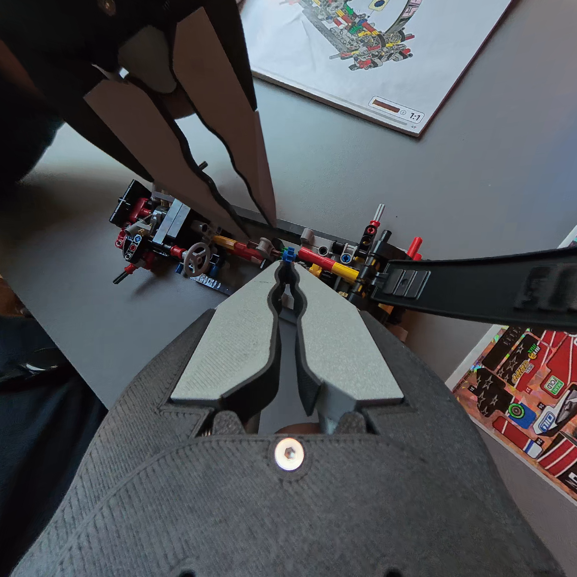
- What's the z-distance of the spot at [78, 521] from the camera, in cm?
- 4 centimetres
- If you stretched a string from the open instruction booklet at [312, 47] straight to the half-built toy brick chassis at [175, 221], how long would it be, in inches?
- 9 inches
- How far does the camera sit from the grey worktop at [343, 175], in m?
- 0.20 metres
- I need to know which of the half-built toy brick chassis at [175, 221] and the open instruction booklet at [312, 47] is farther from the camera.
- the open instruction booklet
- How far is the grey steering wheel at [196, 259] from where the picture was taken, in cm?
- 17 centimetres
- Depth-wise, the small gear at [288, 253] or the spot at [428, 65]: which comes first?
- the small gear at [288, 253]
